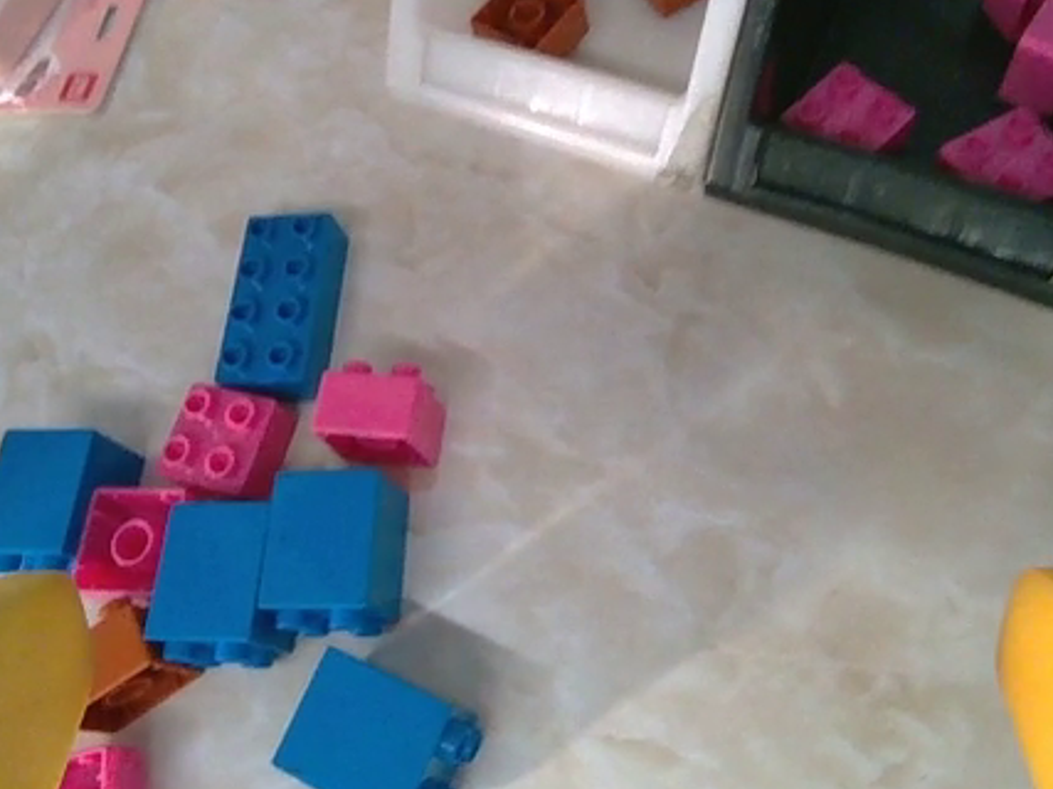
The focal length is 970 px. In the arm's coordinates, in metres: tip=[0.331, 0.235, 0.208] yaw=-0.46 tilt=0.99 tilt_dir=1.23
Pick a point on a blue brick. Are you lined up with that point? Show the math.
Blue brick: at (373, 738)
Where the gripper would land, going straight down: (675, 749)
Offset right in the picture ≈ -0.075 m
Offset up in the picture ≈ 0.002 m
Picture right, in the arm's axes = (cos(yaw), sin(yaw)) = (cos(-0.46), sin(-0.46)) = (0.896, -0.444)
Picture up, in the arm's axes = (-sin(yaw), cos(yaw)) = (0.444, 0.896)
Move = offset right × picture right + offset up × picture up = -0.075 × (0.896, -0.444) + 0.002 × (0.444, 0.896) = (-0.066, 0.035) m
Goal = tip + move = (0.331, 0.235) + (-0.066, 0.035) = (0.265, 0.270) m
Distance to move = √((-0.066)² + 0.035²) = 0.075 m
Lined up (within 0.02 m)? 0.075 ≥ 0.02, so no
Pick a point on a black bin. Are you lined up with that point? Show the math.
Black bin: at (911, 196)
Where the gripper would land, going straight down: (675, 749)
Offset right in the picture ≈ 0.081 m
Offset up in the picture ≈ 0.142 m
Picture right, in the arm's axes = (cos(yaw), sin(yaw)) = (cos(-0.46), sin(-0.46)) = (0.896, -0.444)
Picture up, in the arm's axes = (-sin(yaw), cos(yaw)) = (0.444, 0.896)
Move = offset right × picture right + offset up × picture up = 0.081 × (0.896, -0.444) + 0.142 × (0.444, 0.896) = (0.136, 0.091) m
Goal = tip + move = (0.331, 0.235) + (0.136, 0.091) = (0.467, 0.326) m
Distance to move = √(0.136² + 0.091²) = 0.164 m
Lined up (within 0.02 m)? 0.164 ≥ 0.02, so no
